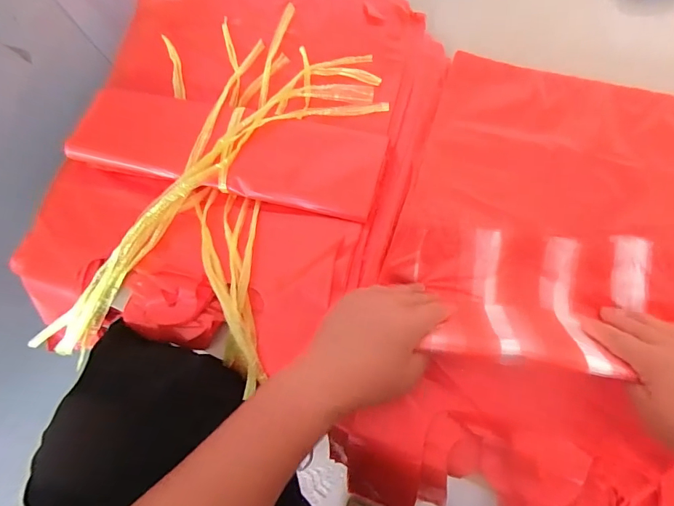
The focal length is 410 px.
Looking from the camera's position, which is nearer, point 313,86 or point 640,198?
point 640,198

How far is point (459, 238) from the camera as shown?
42.7cm

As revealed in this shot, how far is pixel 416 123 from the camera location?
506 millimetres

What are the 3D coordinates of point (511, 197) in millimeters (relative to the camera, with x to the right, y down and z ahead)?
(197, -63, 446)

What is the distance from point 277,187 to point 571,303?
341mm

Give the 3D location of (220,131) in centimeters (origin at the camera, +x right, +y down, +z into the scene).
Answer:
(-13.5, -14.4, 50.1)

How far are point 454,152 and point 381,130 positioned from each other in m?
0.09

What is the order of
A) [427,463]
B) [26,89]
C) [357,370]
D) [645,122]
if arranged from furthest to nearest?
1. [26,89]
2. [645,122]
3. [427,463]
4. [357,370]

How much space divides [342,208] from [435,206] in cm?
10.4

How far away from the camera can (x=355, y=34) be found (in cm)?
52.6

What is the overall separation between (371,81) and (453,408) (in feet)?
1.29

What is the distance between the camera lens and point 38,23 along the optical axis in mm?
494

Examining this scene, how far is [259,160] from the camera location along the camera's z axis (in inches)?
18.78

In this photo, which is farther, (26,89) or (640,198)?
(26,89)

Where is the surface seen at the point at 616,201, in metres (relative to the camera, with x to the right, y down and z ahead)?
(0.302, -0.056, 0.418)

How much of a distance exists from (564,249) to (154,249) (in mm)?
439

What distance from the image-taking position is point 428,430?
0.40m

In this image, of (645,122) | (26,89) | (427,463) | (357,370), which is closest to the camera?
(357,370)

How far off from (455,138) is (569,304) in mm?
224

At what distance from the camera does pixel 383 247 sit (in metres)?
0.47

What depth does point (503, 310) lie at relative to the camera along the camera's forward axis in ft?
1.35

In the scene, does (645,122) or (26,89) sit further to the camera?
(26,89)

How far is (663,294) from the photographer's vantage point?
1.318 ft
